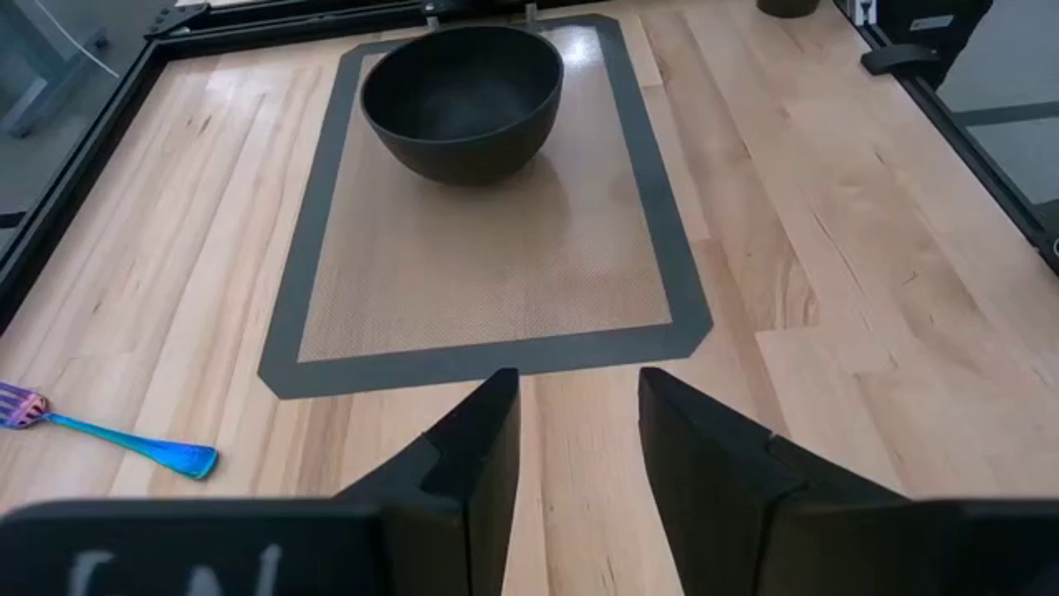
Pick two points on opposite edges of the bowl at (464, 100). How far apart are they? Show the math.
Physical span ≈ 14.2 cm
Opposite edges: (361, 105), (558, 105)
Span in the image = 558 - 361 = 197 px
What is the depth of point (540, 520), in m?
0.280
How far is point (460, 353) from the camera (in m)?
0.343
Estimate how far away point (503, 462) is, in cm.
8.4
